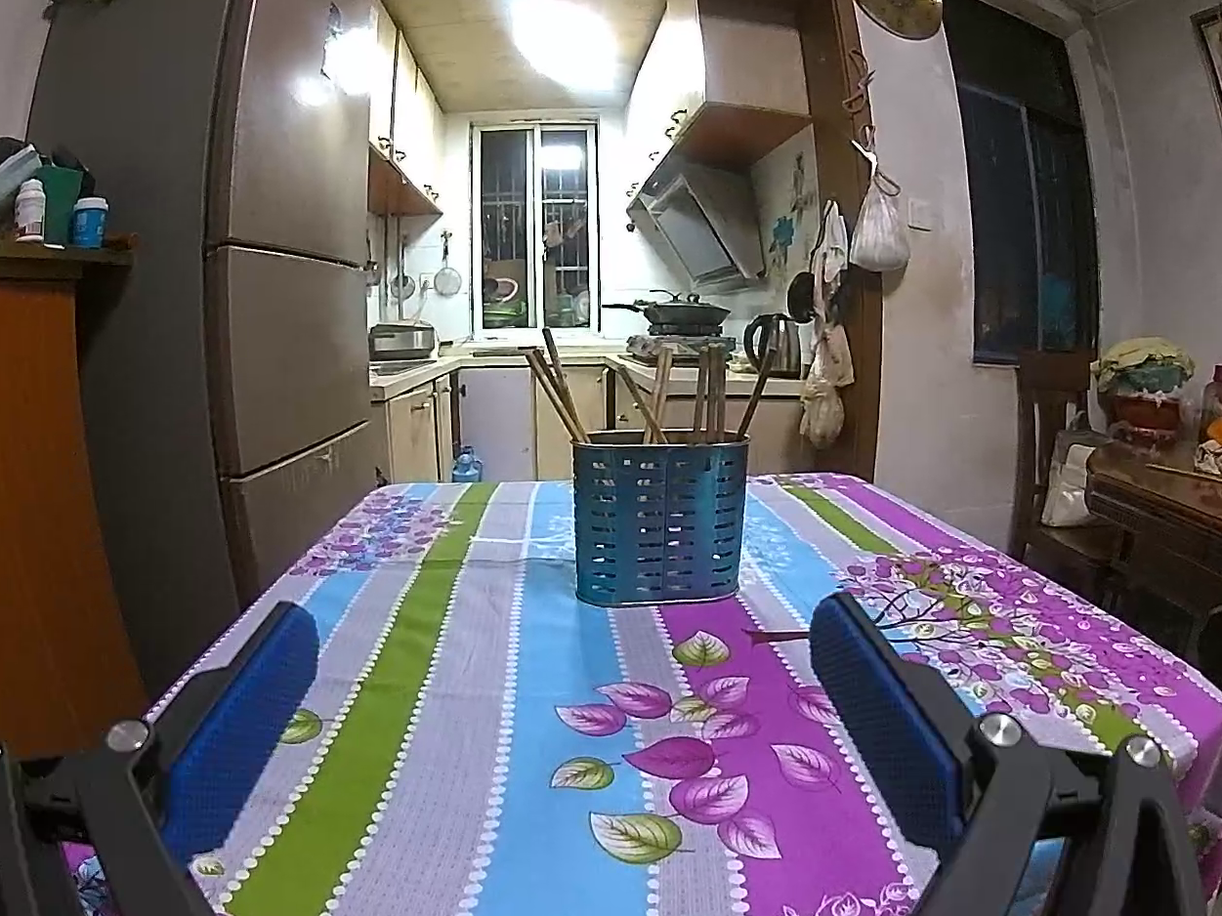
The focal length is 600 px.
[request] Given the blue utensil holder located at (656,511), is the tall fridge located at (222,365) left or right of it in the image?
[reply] Left.
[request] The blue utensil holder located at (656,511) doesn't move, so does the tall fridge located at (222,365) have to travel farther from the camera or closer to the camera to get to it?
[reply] Closer.
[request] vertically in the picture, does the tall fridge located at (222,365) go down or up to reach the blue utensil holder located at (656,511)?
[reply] Down.
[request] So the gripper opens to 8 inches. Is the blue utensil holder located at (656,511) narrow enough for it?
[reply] Yes.
